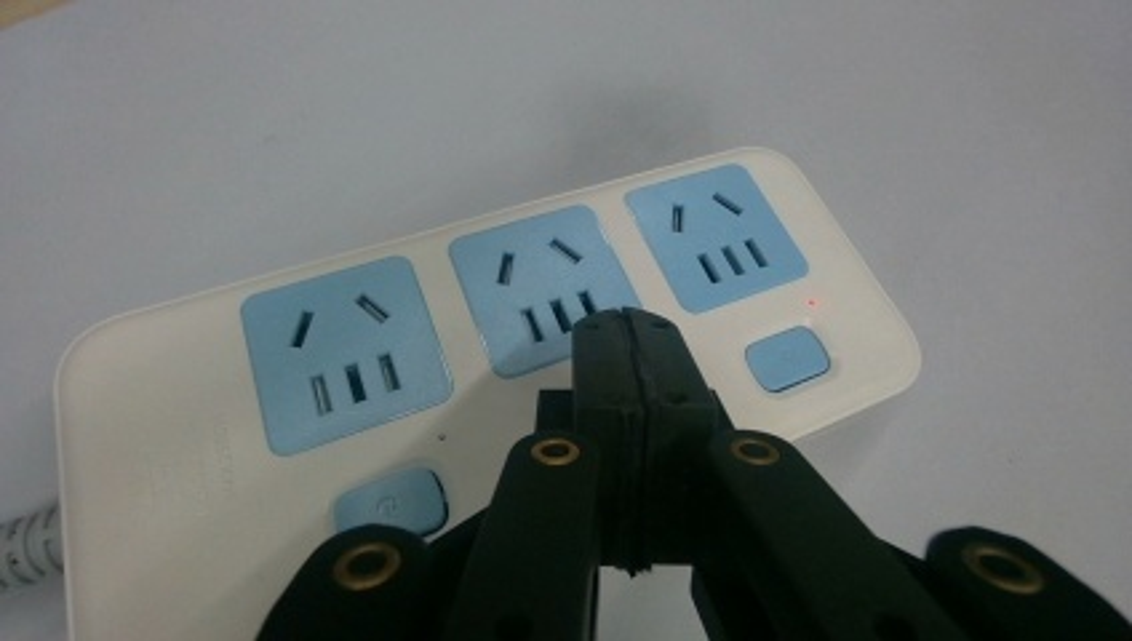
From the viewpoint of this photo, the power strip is 0.106 m away.
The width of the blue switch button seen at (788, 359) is 0.011 m.
